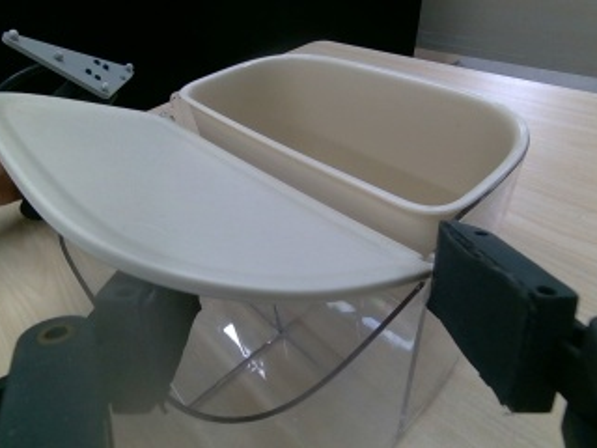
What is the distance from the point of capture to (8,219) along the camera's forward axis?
1.261 feet

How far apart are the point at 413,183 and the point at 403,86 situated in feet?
0.158

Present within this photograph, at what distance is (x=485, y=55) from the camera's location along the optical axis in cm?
163.3

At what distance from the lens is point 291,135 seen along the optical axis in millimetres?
251

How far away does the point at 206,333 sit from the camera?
10.08 inches

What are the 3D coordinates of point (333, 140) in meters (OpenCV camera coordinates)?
(0.020, -0.048, 0.237)

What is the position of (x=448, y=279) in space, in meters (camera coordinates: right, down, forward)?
(0.033, 0.012, 0.090)

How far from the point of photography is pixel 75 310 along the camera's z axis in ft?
0.929

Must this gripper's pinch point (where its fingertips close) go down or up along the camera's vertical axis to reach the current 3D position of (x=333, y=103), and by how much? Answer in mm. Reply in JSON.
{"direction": "up", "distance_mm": 73}

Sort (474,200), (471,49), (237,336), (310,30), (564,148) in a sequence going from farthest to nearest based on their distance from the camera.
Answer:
(471,49)
(310,30)
(564,148)
(237,336)
(474,200)

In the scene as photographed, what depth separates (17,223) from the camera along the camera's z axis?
0.377m

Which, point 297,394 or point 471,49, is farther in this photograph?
point 471,49

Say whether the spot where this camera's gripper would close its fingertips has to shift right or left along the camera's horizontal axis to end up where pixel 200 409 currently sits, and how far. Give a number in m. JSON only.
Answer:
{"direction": "left", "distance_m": 0.057}

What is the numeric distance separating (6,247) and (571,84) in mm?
1710

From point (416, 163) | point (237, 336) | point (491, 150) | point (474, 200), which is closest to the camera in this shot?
point (474, 200)

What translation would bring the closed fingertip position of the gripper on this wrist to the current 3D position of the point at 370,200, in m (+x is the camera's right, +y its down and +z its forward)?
(0.018, -0.014, 0.012)

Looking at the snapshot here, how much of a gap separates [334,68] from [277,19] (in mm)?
992

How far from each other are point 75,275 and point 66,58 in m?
0.161

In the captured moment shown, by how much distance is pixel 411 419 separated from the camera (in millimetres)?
196

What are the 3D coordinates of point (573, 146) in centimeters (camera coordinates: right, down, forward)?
(24.6, -6.9, 37.1)

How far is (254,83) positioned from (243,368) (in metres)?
0.164

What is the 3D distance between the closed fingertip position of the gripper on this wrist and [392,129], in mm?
114

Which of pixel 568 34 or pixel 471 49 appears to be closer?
pixel 568 34

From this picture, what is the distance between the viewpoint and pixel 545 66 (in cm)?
151.7

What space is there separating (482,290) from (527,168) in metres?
0.321

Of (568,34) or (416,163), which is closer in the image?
(416,163)

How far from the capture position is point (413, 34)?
4.652 ft
